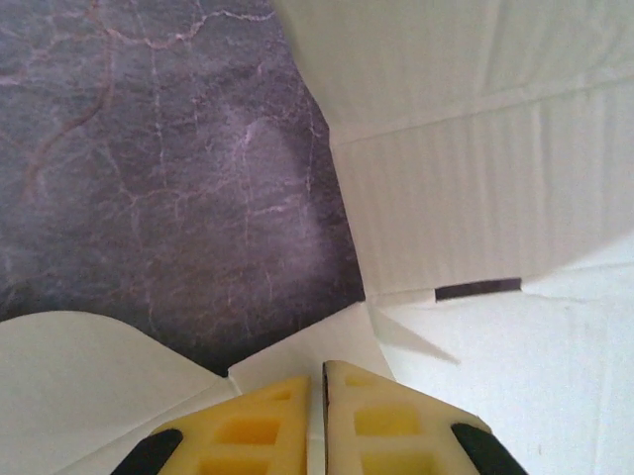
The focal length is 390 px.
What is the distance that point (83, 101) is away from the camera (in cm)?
8.0

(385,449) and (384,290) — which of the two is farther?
(384,290)

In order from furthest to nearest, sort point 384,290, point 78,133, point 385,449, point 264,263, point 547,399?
point 547,399
point 384,290
point 264,263
point 78,133
point 385,449

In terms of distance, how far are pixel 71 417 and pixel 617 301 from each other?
0.17m

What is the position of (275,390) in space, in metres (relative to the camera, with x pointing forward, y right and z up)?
(0.081, -0.008, -0.032)

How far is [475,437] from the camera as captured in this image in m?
0.06

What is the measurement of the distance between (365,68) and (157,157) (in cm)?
5.8

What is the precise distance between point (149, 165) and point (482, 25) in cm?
9.5

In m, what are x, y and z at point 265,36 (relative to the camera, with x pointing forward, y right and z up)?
(0.090, -0.011, 0.047)

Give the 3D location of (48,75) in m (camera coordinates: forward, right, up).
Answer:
(0.077, -0.053, 0.032)

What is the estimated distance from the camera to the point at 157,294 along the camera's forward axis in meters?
0.10

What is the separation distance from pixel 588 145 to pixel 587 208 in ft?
0.06

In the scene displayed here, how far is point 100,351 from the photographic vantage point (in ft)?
0.31

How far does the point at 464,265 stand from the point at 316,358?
0.184 ft

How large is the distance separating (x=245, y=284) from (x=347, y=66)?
2.49 inches

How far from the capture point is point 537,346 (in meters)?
0.14

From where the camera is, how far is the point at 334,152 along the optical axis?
0.11 m

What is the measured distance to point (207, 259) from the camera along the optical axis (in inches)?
3.86

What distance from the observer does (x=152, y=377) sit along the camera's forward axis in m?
0.10

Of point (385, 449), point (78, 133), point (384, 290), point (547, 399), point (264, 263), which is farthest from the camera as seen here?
point (547, 399)

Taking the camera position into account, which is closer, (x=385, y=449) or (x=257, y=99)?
(x=385, y=449)

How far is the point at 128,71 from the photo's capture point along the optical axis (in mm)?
82

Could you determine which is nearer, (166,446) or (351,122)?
(166,446)
